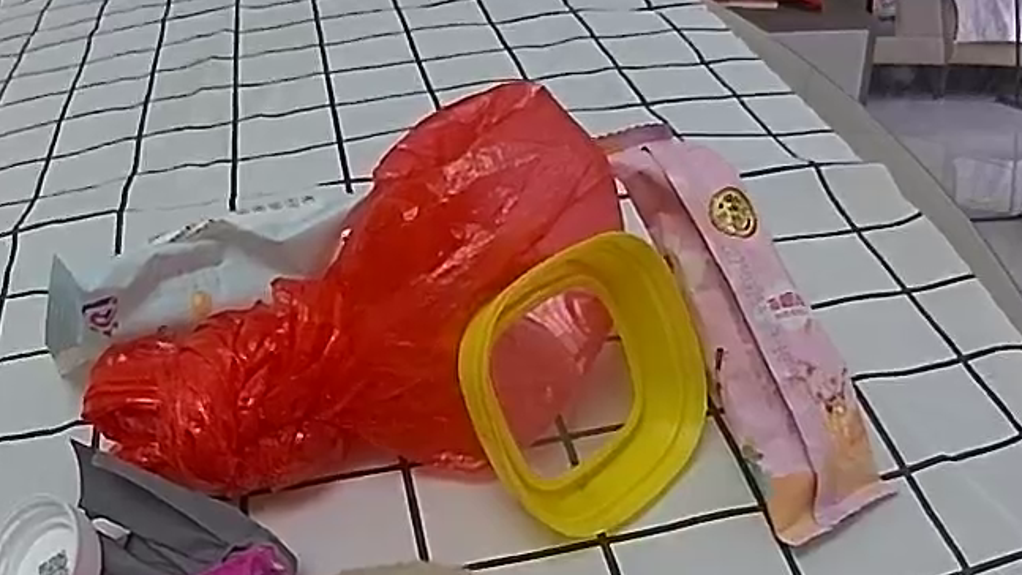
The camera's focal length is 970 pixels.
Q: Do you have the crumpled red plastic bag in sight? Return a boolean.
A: true
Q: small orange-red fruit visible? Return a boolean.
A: false
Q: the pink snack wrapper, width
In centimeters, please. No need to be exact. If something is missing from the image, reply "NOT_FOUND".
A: 3 centimetres
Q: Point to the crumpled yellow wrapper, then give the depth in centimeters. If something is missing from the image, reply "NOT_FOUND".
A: NOT_FOUND
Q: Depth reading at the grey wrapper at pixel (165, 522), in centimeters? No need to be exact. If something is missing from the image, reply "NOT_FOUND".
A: 24 centimetres
